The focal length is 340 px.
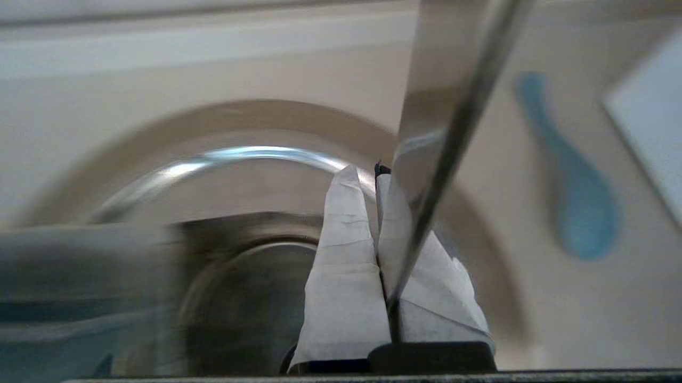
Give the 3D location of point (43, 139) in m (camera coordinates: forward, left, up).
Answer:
(0.214, 0.189, 0.034)

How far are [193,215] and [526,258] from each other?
216mm

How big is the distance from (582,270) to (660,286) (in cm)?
5.5

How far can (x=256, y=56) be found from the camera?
253 mm

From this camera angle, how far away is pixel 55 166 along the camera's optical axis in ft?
0.687

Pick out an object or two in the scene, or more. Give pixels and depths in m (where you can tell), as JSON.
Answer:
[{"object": "straight steel handle", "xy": [427, 106]}, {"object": "blue spoon", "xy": [581, 213], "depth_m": 0.241}, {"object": "open well", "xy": [240, 298]}, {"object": "blurred grey slab", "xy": [80, 266]}]

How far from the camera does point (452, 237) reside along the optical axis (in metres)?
0.224

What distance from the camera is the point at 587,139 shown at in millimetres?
261

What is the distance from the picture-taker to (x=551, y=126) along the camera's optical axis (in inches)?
10.32

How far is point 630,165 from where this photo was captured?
0.258 metres

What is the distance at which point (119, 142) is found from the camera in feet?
0.711

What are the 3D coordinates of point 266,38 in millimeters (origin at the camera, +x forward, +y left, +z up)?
(245, 55, 111)

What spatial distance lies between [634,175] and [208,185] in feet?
1.007

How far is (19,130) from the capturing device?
214mm

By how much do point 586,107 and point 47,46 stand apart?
38.8 centimetres
